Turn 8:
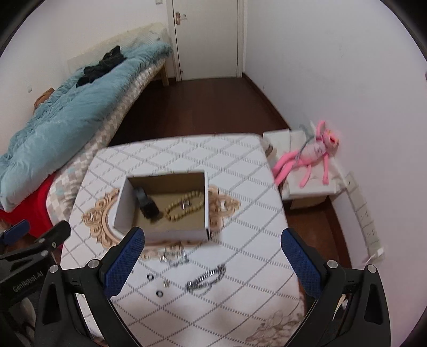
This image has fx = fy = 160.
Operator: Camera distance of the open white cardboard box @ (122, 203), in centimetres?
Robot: Roughly 29.2 cm
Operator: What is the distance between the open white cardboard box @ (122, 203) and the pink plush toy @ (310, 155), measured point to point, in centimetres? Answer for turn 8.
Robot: Roughly 79.6 cm
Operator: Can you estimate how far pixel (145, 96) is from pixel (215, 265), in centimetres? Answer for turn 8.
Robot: Roughly 204.9 cm
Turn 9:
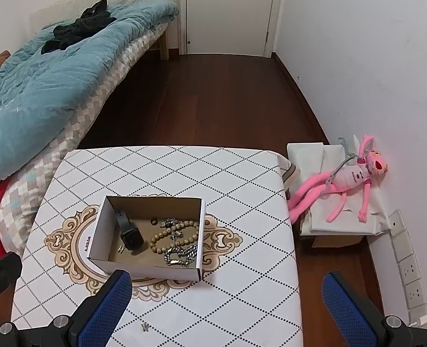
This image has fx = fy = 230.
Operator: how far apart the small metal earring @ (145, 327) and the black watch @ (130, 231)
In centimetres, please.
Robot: Roughly 15.8 cm
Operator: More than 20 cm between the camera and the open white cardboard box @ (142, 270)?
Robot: Yep
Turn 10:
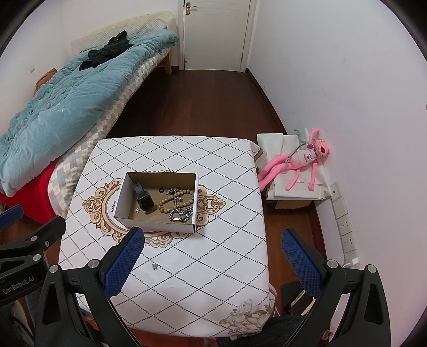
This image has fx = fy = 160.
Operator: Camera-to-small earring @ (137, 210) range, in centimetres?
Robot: Roughly 37.9 cm
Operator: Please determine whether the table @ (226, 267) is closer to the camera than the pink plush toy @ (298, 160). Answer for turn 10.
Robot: Yep
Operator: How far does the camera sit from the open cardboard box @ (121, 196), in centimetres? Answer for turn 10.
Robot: Roughly 33.4 cm
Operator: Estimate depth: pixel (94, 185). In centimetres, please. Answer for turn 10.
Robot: Roughly 40.7 cm
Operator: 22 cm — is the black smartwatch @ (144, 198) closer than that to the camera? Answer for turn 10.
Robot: Nope
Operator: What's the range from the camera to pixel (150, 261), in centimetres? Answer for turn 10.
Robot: Roughly 31.8 cm
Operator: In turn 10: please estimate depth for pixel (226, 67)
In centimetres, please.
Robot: Roughly 188.9 cm
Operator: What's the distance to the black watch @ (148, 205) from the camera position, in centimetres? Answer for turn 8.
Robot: Roughly 30.7 cm
